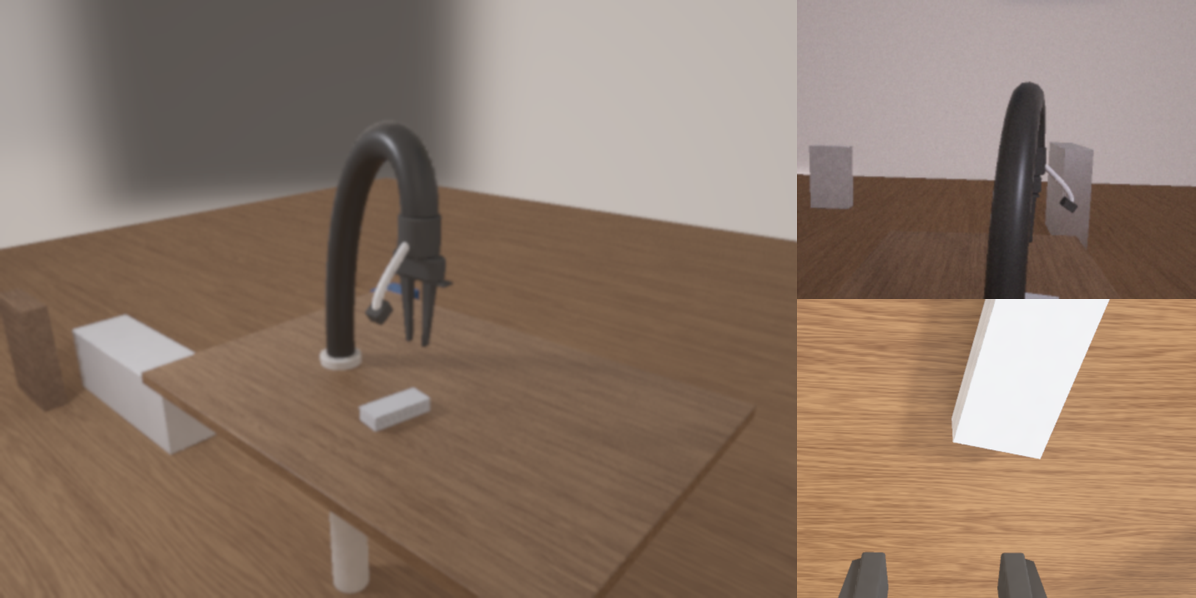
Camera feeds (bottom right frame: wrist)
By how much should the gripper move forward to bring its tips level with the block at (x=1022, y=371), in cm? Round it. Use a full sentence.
Moving straight along its axis, the tool tip reaches the level of the block at (x=1022, y=371) after 13 cm.
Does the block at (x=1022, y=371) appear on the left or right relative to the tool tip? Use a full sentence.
To bring the tool in line with the block at (x=1022, y=371), nudge it right.
